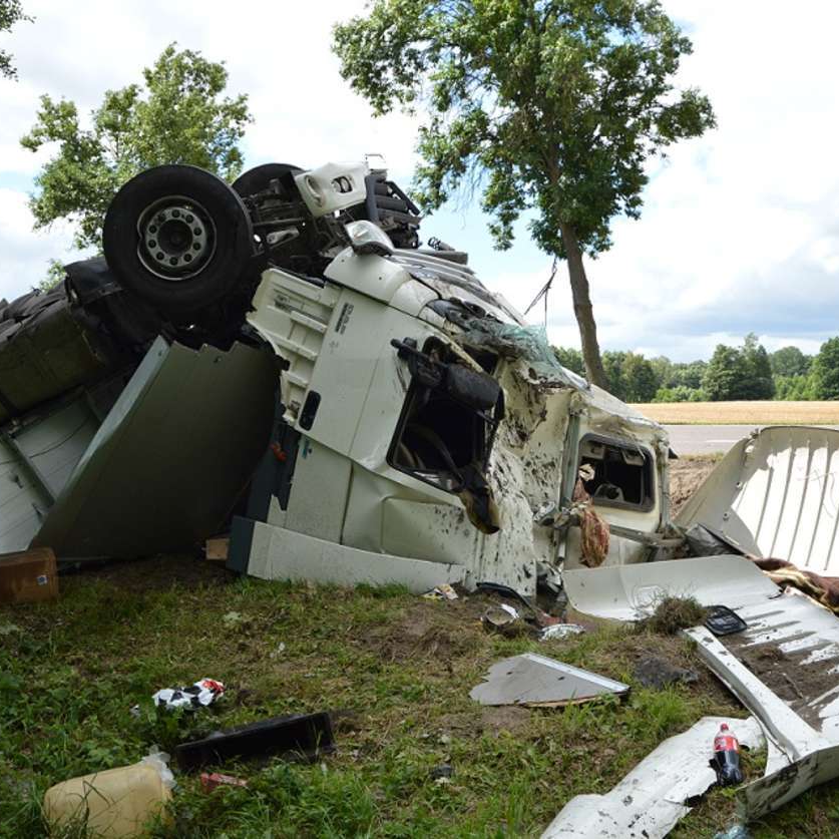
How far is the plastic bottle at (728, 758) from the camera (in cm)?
318.2
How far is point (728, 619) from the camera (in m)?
4.70
